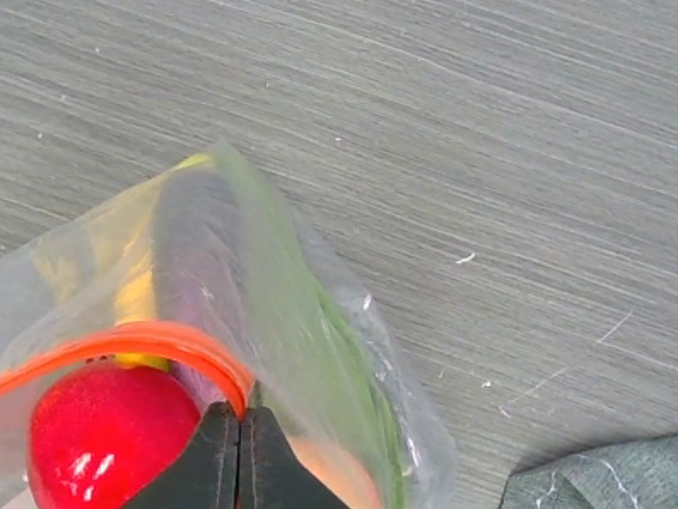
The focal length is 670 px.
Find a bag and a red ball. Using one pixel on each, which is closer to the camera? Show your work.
Bag: at (221, 245), depth ≈ 37.7 cm
Red ball: at (111, 424), depth ≈ 27.1 cm
Comparison: 27.1 < 37.7
Closer to the camera: red ball
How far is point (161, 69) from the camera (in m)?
0.402
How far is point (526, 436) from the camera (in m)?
0.372
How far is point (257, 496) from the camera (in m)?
0.094
